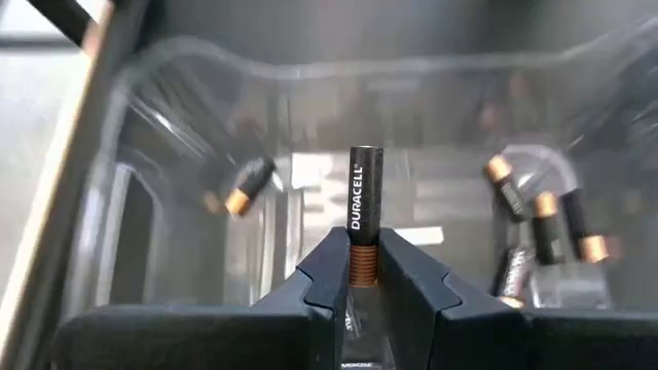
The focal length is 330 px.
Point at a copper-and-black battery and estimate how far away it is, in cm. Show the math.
Pixel: (366, 155)
Edge pixels: (360, 286), (366, 146)
Apparent size = √((366 - 360)² + (286 - 146)²) = 140 px
Physical size ≈ 4.1 cm
Depth = focal length × physical size / apparent size = 330 × 4.1 / 140 = 9.7 cm
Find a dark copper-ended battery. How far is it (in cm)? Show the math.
Pixel: (259, 169)
Edge pixels: (232, 214), (267, 157)
Apparent size = √((267 - 232)² + (214 - 157)²) = 67 px
Physical size ≈ 4.4 cm
Depth = focal length × physical size / apparent size = 330 × 4.4 / 67 = 21.7 cm
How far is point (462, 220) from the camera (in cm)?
20.5
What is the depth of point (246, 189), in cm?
21.9
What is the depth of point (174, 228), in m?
0.215
